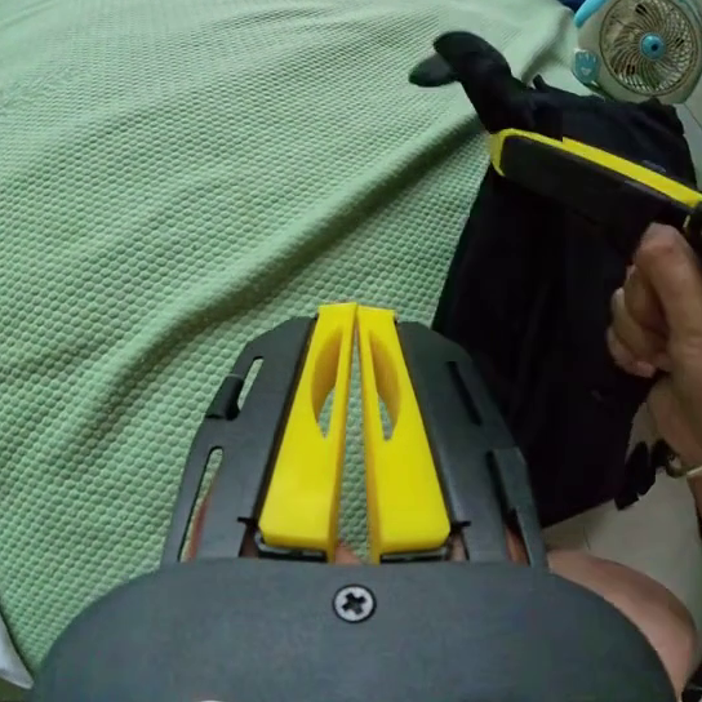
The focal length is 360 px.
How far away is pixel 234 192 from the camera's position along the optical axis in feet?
0.815

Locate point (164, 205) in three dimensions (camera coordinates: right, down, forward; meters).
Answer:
(-0.137, -0.103, 0.230)

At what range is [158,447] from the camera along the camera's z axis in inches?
8.14

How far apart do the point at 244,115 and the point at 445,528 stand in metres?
0.330

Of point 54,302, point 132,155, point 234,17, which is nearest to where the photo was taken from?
point 54,302

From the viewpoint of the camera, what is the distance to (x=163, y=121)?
24.0 centimetres

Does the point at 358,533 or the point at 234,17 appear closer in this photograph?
the point at 358,533

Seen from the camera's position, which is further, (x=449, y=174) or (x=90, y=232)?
(x=449, y=174)

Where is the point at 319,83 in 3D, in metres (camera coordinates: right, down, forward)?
(-0.033, -0.266, 0.300)

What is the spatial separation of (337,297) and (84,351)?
0.179 meters

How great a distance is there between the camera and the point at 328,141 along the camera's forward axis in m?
0.283

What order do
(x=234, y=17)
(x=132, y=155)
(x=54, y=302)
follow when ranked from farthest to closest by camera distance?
(x=234, y=17), (x=132, y=155), (x=54, y=302)

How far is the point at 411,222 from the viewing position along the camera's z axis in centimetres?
28.6

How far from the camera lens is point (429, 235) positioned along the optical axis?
289 millimetres

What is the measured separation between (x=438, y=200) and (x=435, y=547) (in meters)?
0.297

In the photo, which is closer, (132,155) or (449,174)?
(132,155)

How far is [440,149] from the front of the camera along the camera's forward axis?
306 mm

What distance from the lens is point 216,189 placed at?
24.5 cm

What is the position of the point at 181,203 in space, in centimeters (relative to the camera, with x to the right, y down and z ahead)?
(-12.5, -10.6, 23.4)

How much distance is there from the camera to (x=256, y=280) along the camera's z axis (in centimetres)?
23.5

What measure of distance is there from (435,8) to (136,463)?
2.279ft

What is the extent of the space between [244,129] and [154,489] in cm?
28.2

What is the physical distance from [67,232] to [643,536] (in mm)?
1545
